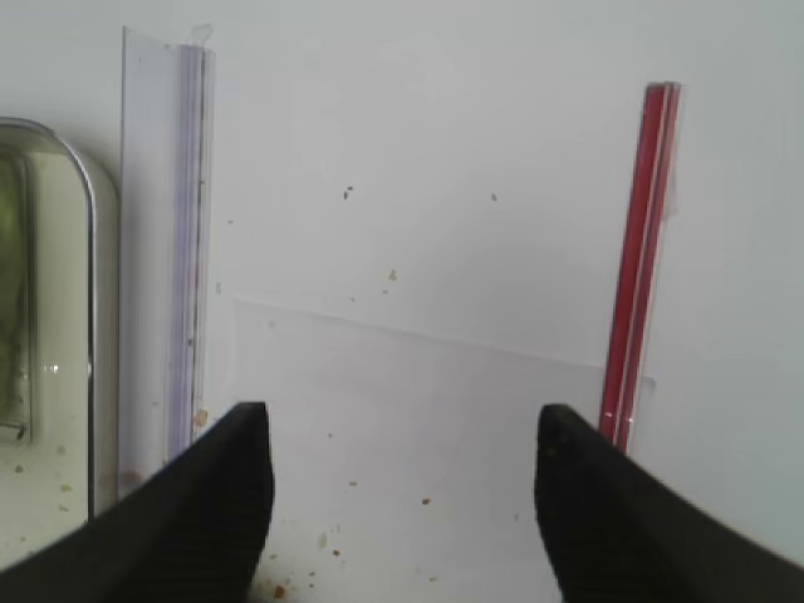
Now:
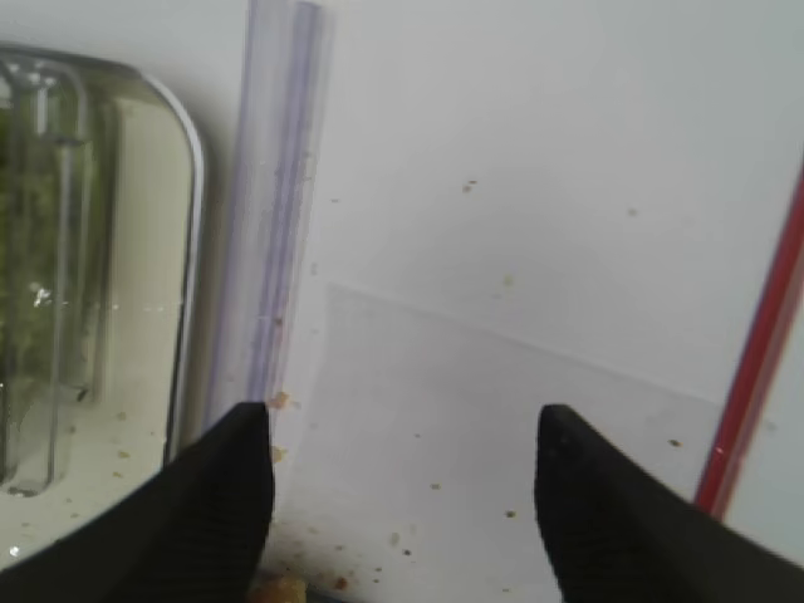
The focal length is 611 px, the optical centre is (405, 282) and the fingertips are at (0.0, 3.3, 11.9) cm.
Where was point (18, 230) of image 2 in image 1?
out of view
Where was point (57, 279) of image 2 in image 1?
out of view
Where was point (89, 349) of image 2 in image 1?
[24, 390]
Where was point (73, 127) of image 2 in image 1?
out of view
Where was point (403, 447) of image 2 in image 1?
[322, 449]
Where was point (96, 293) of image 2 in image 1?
[24, 336]
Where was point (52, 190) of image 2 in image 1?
out of view
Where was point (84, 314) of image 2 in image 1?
[14, 357]
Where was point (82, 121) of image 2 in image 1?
out of view
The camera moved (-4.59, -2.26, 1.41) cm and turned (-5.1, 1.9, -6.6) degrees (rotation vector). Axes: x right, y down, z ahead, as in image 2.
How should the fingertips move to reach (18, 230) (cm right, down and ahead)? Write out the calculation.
Same point in image 1: out of view, so can't triangulate
Depth: about 18.5 cm
Right of the camera = (x - centre x) * depth / focal length = (18 - 405) * 18.5 / 611 = -11.7 cm
Down from the camera = (y - centre y) * depth / focal length = (230 - 282) * 18.5 / 611 = -1.6 cm
Offset = (right, down, depth) - fingertips = (-11.7, -1.6, 18.5) - (0.0, 3.3, 11.9) = (-11.7, -4.9, 6.6) cm
Between the fingers? no
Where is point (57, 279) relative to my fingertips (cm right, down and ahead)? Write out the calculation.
Same point in image 1: out of view, so can't triangulate
Depth: about 19.9 cm
Right of the camera = (x - centre x) * depth / focal length = (57 - 405) * 19.9 / 611 = -11.3 cm
Down from the camera = (y - centre y) * depth / focal length = (279 - 282) * 19.9 / 611 = -0.1 cm
Offset = (right, down, depth) - fingertips = (-11.3, -0.1, 19.9) - (0.0, 3.3, 11.9) = (-11.3, -3.4, 8.0) cm
Between the fingers? no
